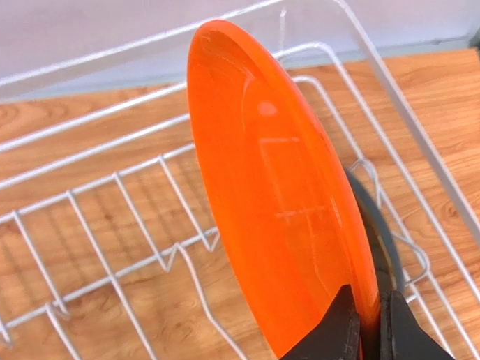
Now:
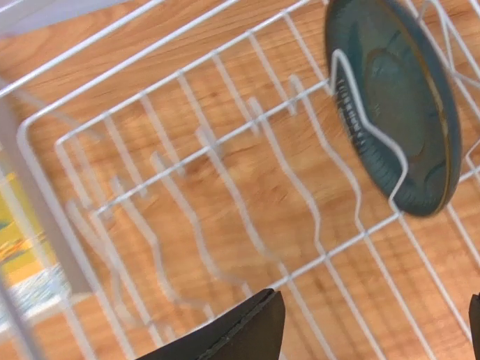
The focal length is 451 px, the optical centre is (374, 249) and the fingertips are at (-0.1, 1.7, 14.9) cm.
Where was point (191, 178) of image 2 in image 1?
[71, 314]
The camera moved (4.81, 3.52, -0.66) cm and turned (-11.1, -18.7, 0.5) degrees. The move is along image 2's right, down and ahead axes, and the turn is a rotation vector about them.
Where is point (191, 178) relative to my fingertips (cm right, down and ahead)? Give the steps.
Match in image 1: (71, 314)
Lens distortion: small
With the camera's turn undone = (71, 314) rotated by (11.1, 18.7, -0.5) degrees = (253, 224)
Disparity in x = 253 - 191 = 62 px
Pixels from centre = 253 - 374 = -121 px
Depth = (focal length * move right - pixels from centre * move ahead) / disparity = (451 * 4.81 - (-121) * (-0.66)) / 62 = (2169.31 - 79.86) / 62 = 2089.45 / 62 = 33.7 cm
Right of the camera = (x - centre x) * depth / focal length = (191 - 374) * 33.7 / 451 = -13.7 cm
Down from the camera = (y - centre y) * depth / focal length = (178 - 249) * 33.7 / 451 = -5.3 cm
Offset = (right, down, depth) - fingertips = (-13.7, -5.3, 33.7) - (-0.1, 1.7, 14.9) = (-13.6, -7.0, 18.8) cm
Between the fingers? no
